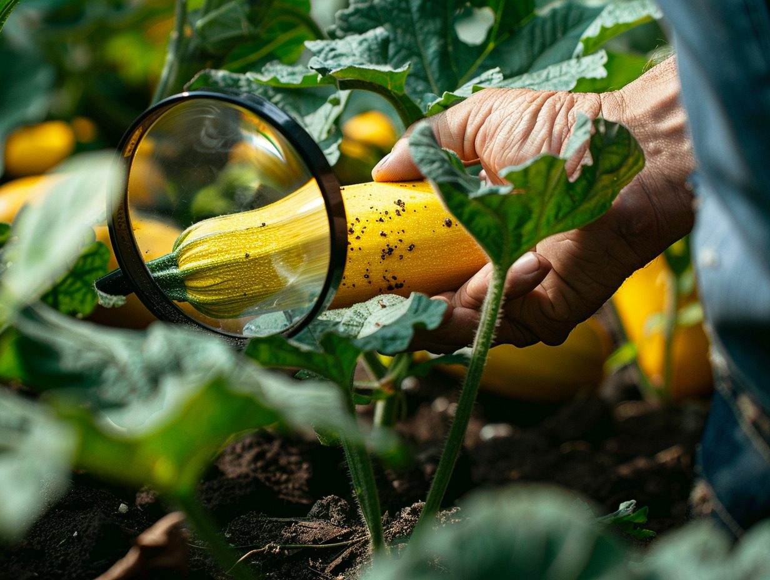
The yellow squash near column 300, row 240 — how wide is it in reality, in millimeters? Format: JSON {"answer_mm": 67}
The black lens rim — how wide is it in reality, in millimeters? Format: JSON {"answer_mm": 113}
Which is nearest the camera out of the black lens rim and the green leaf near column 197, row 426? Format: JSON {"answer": "green leaf"}
